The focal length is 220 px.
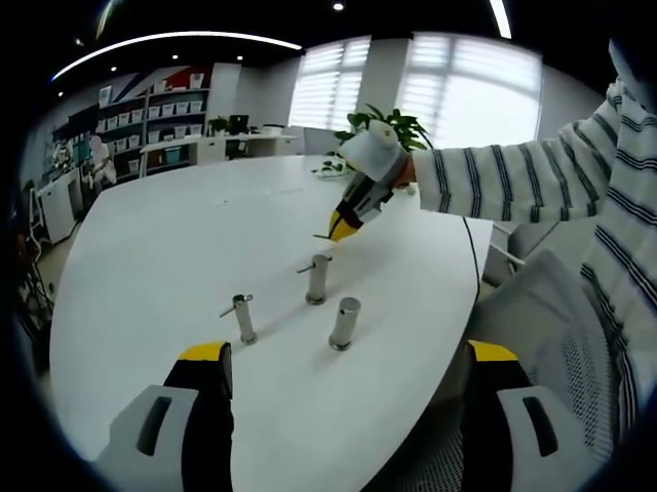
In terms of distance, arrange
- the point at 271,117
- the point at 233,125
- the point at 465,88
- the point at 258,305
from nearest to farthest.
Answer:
the point at 258,305 → the point at 465,88 → the point at 233,125 → the point at 271,117

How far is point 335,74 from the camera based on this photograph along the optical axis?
2775 millimetres

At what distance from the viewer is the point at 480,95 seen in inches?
61.52

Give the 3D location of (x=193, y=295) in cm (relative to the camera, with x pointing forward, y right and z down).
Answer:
(23.6, -19.9, 6.0)

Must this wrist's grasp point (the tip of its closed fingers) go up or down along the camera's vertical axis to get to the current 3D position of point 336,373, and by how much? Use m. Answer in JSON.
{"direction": "down", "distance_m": 0.067}

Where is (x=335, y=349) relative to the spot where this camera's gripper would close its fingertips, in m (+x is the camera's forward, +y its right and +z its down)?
(0.106, -0.012, 0.049)

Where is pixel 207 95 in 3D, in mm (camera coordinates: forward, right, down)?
(3269, -3062, -3513)

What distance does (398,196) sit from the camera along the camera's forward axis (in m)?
0.825

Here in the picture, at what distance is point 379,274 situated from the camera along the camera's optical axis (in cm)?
35.7

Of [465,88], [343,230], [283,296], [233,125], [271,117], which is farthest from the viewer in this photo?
[271,117]

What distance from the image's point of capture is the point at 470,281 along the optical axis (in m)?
0.388

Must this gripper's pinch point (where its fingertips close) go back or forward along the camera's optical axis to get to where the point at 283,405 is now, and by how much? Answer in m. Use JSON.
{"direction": "forward", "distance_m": 0.041}

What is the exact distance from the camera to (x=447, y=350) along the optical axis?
0.238 metres

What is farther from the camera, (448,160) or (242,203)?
(242,203)

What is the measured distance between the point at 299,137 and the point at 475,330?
157.57 inches

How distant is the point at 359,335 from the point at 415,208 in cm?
58.7

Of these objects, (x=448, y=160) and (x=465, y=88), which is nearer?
(x=448, y=160)

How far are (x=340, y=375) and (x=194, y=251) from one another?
0.303 meters

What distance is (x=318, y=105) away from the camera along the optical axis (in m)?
3.204

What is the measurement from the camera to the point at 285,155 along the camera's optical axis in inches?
122.47

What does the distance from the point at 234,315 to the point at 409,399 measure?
218mm

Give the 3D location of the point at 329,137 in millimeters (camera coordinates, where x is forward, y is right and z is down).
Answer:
(1450, -103, -830)

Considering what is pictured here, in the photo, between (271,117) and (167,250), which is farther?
(271,117)

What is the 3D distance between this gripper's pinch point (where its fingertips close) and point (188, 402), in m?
0.089

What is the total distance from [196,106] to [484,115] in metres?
5.256

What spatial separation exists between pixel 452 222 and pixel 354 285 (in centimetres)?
53.1

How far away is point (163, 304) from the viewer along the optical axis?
0.678 feet
